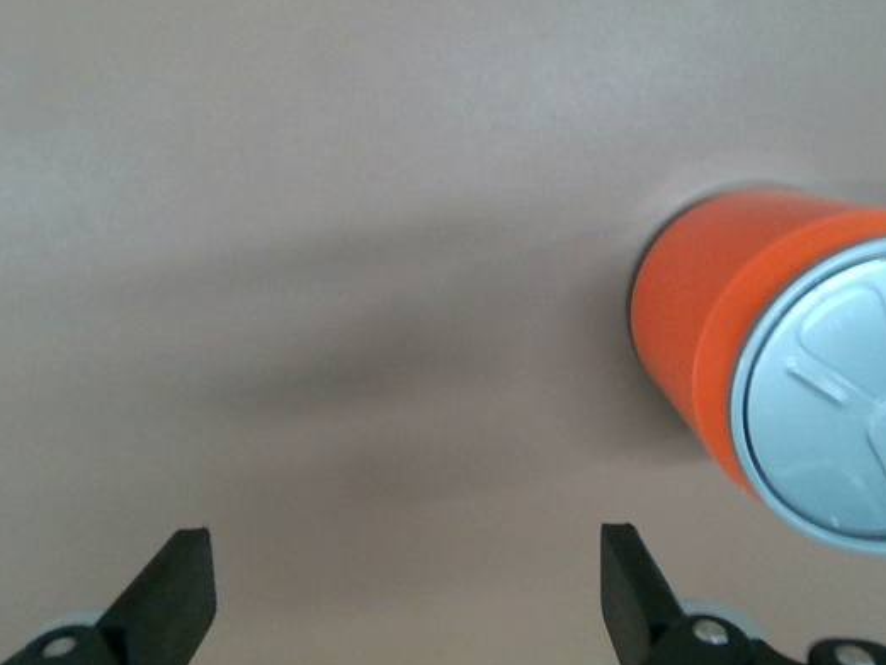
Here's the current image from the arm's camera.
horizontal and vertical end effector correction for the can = Right by 187 mm and up by 25 mm.
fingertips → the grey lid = 264 mm.
